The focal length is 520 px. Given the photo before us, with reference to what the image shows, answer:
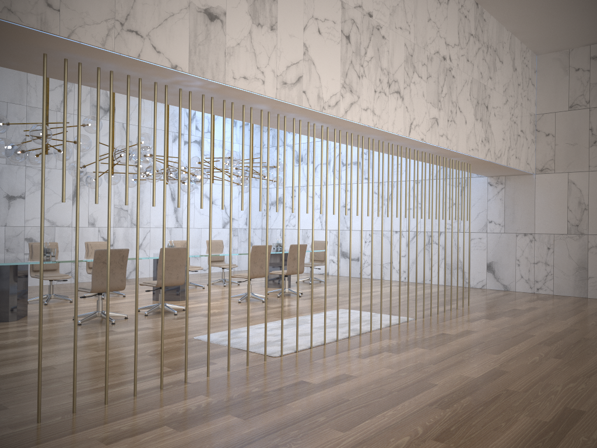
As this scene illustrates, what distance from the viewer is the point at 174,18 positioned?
3900 mm

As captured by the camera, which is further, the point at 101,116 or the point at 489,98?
the point at 101,116

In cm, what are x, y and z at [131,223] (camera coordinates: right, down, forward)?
(-407, -1, 1259)

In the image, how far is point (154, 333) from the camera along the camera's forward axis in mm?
6270

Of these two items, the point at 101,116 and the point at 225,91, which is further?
the point at 101,116

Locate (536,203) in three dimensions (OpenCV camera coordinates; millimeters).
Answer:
(4991, -434, 10836)

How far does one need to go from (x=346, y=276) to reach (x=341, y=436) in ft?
35.2

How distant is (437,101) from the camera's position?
732 cm

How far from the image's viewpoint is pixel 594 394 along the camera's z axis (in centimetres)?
418

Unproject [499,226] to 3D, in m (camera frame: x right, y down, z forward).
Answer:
(4.41, 0.06, 11.32)

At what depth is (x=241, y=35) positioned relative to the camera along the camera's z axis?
442 cm

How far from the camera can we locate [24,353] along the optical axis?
5253 mm

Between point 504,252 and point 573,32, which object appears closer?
point 573,32

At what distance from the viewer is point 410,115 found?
671 cm

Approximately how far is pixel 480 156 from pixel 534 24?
2.81 metres

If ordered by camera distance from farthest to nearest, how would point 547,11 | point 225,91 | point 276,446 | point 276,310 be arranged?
point 547,11
point 276,310
point 225,91
point 276,446

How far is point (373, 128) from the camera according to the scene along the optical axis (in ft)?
20.1

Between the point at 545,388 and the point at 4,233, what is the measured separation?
1011 cm

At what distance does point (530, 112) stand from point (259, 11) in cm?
785

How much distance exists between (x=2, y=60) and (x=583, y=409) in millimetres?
4971

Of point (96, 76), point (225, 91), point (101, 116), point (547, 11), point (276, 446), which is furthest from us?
point (101, 116)

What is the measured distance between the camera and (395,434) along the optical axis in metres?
3.31

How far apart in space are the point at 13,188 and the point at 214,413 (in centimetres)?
888
